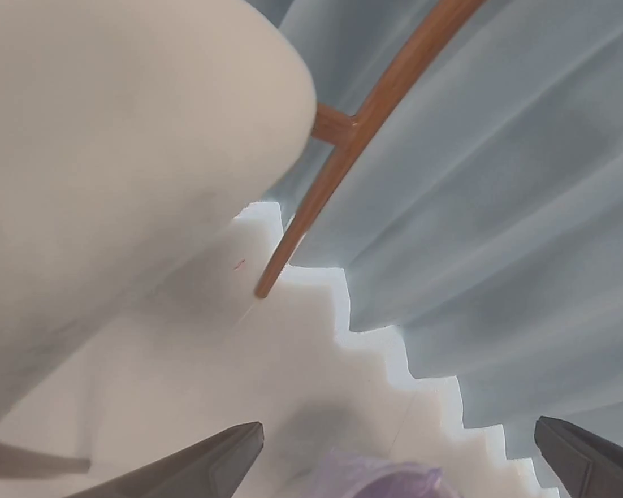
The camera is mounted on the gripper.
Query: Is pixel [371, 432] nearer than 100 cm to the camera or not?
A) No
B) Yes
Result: B
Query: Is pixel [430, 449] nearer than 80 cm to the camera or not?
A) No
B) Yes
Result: B
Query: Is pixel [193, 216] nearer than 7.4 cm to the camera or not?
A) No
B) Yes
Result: A
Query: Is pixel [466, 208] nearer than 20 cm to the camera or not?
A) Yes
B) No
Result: B
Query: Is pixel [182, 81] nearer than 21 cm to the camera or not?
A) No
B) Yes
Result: B
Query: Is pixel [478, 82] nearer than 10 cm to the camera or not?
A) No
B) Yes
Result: A
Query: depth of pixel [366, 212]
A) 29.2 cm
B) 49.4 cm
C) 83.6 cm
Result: B
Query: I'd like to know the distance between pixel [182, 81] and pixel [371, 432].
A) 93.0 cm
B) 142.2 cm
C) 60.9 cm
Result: C
